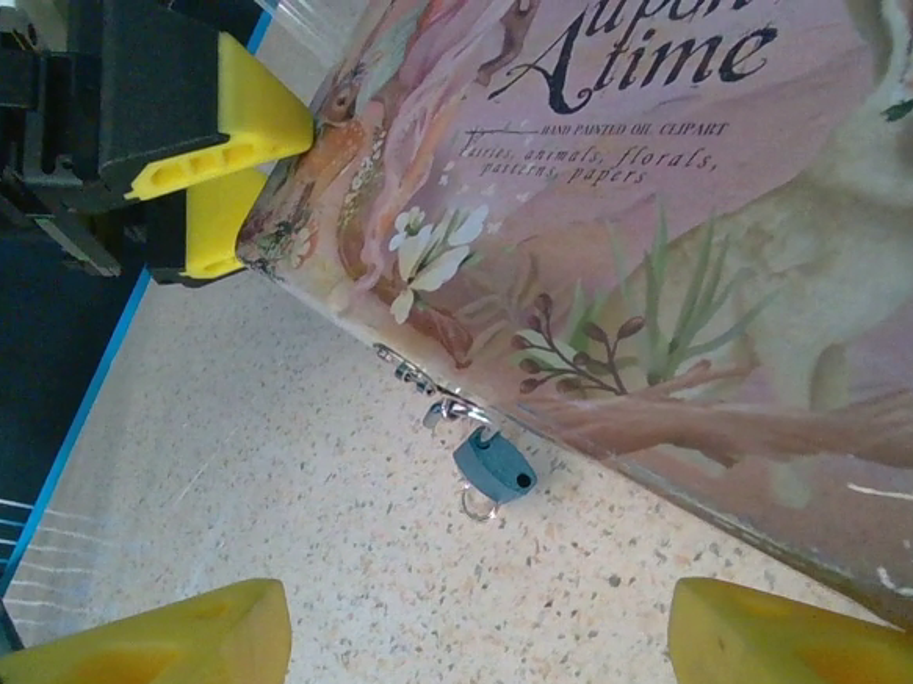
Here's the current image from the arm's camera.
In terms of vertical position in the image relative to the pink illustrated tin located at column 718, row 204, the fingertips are further down.
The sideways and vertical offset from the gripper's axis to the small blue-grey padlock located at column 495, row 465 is 0.007 metres to the right and 0.038 metres down.
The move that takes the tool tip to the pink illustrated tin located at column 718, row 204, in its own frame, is 0.038 metres to the right, 0.055 metres up and 0.032 metres forward.
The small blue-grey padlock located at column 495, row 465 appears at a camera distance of 0.195 metres.
